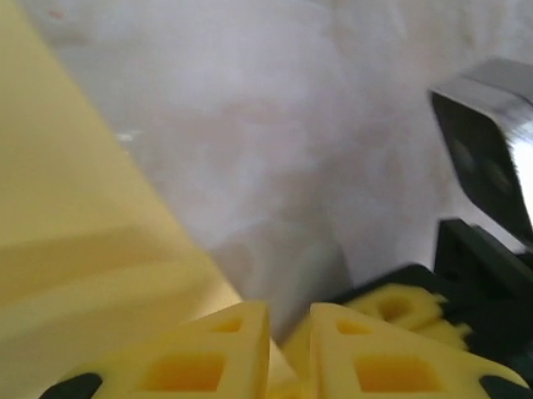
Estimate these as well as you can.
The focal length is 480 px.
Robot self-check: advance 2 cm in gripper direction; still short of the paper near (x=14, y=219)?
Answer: No.
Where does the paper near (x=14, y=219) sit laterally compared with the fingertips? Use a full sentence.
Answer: The sideways correction needed to align the end effector with the paper near (x=14, y=219) is 2.2 in to the left.
